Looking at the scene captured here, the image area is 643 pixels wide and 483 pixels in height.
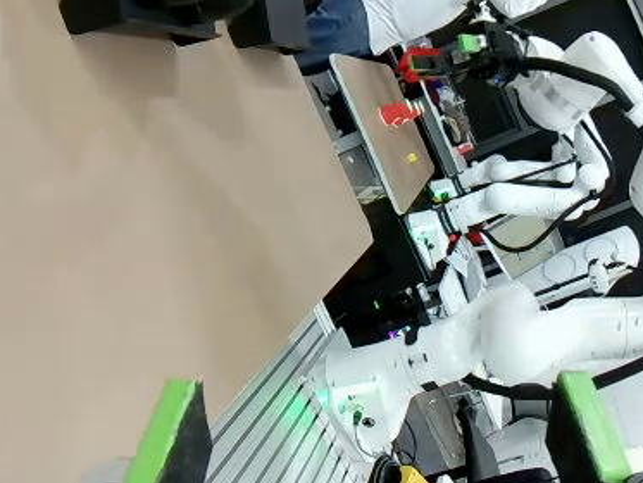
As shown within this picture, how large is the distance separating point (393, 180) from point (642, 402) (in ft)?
7.230

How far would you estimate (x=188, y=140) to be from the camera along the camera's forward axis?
710 mm

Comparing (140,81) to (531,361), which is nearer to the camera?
(140,81)

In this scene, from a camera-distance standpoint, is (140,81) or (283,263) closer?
(140,81)

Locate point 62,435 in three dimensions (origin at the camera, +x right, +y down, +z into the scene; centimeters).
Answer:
(-17.7, 13.1, 38.7)

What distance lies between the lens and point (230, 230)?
28.45 inches

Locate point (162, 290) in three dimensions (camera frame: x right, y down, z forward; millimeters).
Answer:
(-146, 45, 561)

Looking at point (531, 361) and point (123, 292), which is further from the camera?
point (531, 361)

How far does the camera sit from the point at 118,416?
1.453 ft

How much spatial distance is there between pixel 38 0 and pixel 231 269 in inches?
13.77

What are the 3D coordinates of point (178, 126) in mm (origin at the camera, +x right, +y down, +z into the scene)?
(-165, -130, 697)

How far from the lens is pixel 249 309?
693 millimetres

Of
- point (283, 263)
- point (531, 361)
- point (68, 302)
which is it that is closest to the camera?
point (68, 302)

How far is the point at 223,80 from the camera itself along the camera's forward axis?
86.0cm

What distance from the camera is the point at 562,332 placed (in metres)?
0.938

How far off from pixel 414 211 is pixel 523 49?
53.38 inches

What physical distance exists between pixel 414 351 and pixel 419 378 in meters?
0.050

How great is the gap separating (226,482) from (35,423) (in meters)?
0.422

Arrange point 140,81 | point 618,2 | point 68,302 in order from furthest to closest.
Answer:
point 618,2 > point 140,81 > point 68,302

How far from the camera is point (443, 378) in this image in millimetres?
1026

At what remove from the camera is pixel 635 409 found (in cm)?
313.2

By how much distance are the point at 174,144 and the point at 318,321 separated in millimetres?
574

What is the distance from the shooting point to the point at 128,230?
0.545m
